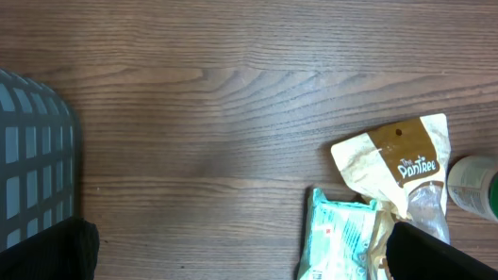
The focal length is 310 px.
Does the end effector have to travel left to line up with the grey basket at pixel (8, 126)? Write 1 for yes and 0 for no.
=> 1
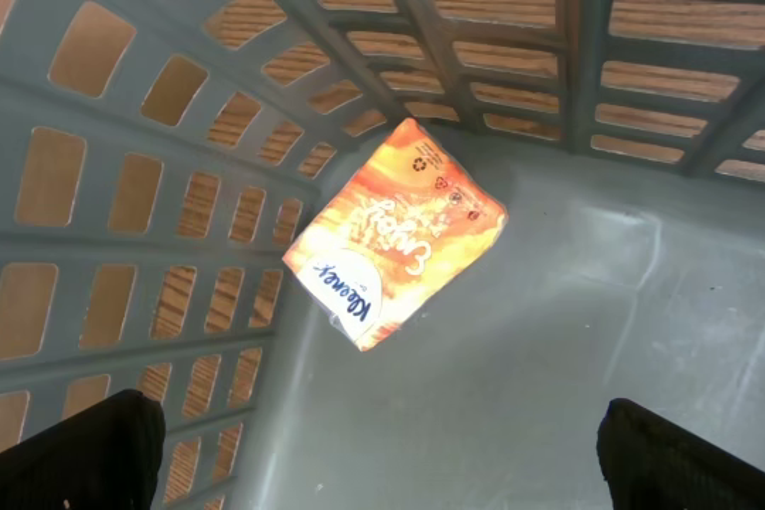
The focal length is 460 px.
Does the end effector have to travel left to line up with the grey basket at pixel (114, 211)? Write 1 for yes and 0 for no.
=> 1
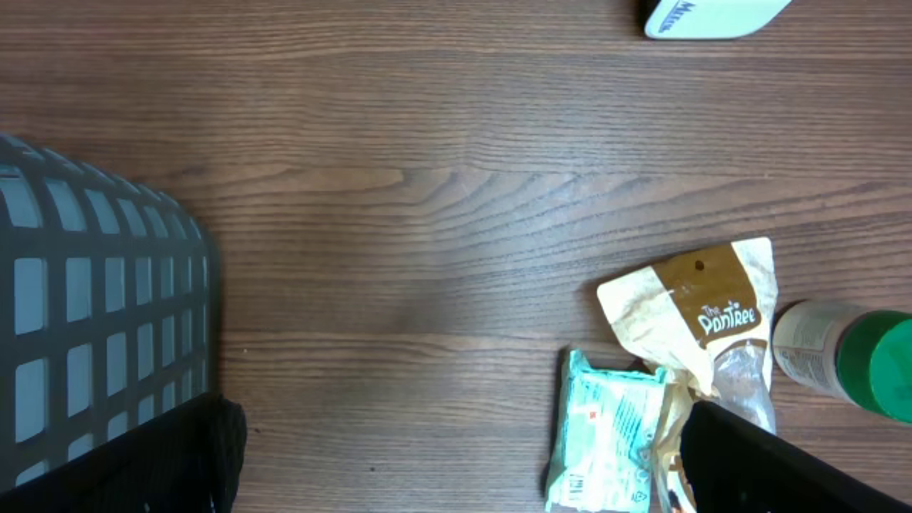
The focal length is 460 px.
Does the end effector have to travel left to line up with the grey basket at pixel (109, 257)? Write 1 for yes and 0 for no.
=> 1
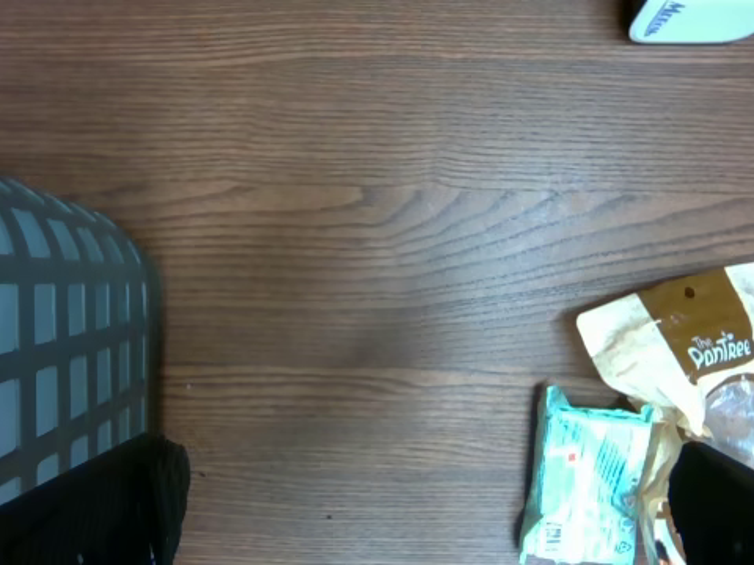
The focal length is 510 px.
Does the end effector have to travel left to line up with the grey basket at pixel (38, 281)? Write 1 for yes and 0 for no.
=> 1
